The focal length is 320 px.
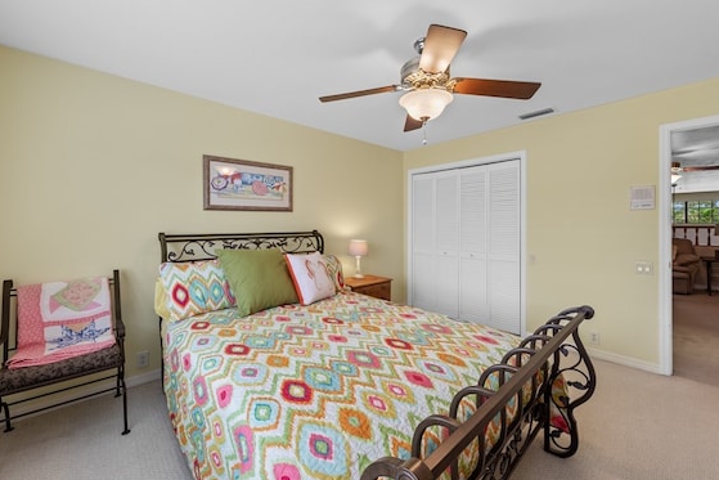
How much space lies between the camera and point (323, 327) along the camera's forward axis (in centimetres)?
205

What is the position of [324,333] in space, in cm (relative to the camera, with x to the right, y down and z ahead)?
(-21, 56, 193)

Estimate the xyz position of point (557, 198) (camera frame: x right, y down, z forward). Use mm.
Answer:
(2108, -447, 3380)

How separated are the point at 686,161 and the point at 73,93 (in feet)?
25.1

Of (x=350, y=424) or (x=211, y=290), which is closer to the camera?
(x=350, y=424)

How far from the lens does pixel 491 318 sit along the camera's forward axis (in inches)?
156

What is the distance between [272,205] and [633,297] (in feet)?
11.9

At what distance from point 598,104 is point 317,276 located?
3138 millimetres

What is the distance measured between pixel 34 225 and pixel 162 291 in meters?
0.96

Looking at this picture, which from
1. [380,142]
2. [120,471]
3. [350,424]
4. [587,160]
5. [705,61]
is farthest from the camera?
[380,142]

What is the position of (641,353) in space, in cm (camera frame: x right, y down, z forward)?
(258, 103, 297)

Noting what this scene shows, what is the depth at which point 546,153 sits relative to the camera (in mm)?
3434

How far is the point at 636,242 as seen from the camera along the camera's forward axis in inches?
115

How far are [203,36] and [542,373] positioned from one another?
284 centimetres

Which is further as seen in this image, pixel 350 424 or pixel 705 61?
pixel 705 61

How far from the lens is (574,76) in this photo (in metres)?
2.46

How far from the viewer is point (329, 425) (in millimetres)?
1112

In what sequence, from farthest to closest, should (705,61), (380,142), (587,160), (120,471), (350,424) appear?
(380,142), (587,160), (705,61), (120,471), (350,424)

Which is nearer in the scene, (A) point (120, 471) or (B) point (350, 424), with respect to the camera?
(B) point (350, 424)

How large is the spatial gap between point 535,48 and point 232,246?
295 centimetres

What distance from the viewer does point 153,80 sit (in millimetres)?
2515

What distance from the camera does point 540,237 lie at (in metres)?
3.51

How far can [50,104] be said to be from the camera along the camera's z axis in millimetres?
2202
